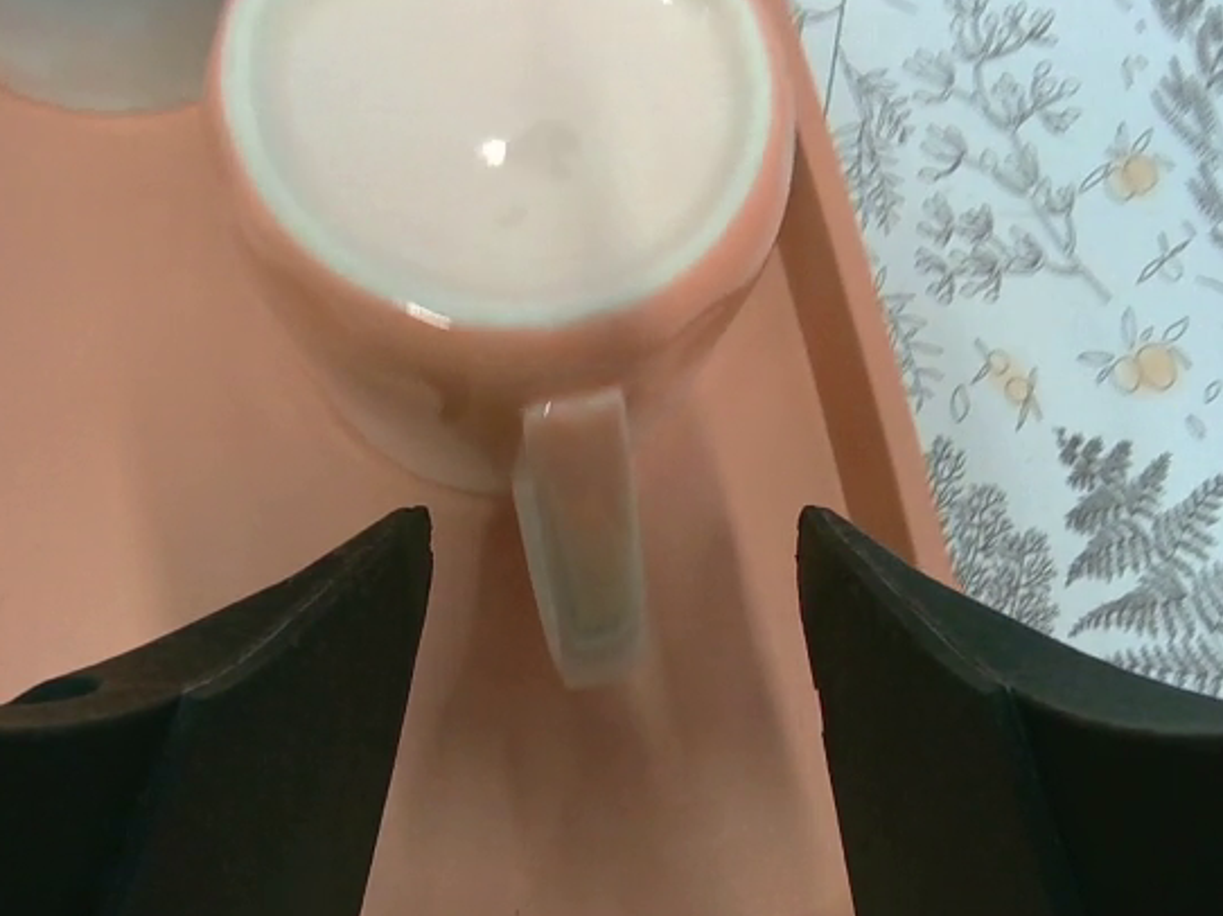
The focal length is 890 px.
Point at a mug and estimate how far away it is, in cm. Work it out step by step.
Position in the image: (506, 109)
Endpoints: (221, 154), (727, 320)
Span in the image = √((727 - 221)² + (320 - 154)²) = 533 px
Real span ≈ 6.9 cm
Distance = focal length · real span / span in the image = 890 · 6.9 / 533 = 11.5 cm
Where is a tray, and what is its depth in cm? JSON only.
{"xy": [118, 454], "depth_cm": 18.4}
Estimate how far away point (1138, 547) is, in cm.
23.1
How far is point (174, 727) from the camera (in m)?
0.07
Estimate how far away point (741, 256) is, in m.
0.12
